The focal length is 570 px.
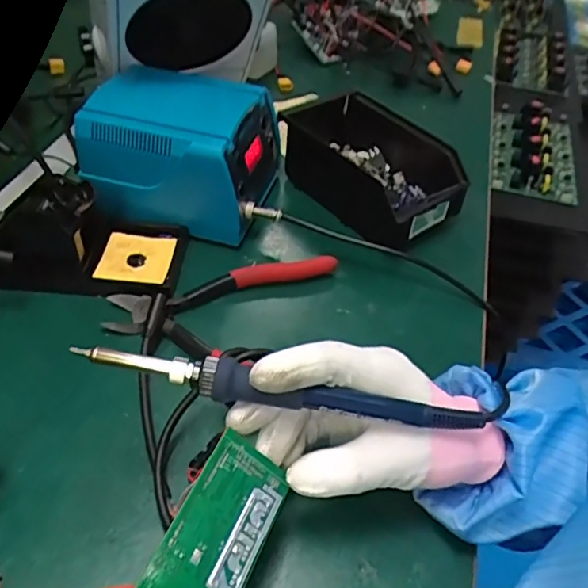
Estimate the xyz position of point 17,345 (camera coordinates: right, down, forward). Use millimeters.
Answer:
(-196, 37, 402)

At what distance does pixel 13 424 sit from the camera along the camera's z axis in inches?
14.25

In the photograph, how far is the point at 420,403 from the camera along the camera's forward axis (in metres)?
0.294

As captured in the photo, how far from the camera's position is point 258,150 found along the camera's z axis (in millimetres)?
514

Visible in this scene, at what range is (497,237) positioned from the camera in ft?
3.281

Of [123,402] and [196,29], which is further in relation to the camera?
[196,29]

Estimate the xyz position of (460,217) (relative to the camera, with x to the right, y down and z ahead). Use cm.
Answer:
(15.7, -7.2, 53.4)

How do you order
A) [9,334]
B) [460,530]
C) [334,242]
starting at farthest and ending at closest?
[334,242] > [9,334] > [460,530]

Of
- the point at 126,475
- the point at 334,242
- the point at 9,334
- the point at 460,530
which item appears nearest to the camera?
the point at 460,530

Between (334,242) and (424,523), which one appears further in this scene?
(334,242)

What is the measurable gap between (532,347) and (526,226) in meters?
0.366

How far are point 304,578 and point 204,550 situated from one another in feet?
0.256

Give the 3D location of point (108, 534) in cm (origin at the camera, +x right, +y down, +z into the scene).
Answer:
(-10.4, 13.5, 32.0)

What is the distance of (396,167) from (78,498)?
412 millimetres

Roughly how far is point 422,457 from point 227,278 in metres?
0.217

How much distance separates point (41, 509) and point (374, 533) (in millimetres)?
193

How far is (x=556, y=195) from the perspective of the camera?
102.2 cm

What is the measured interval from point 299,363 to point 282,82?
556 millimetres

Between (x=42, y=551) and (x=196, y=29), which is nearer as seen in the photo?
(x=42, y=551)

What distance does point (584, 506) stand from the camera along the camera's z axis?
292mm

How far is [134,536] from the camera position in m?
0.319

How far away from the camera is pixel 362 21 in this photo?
0.819 meters

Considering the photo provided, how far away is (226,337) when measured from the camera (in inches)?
17.20
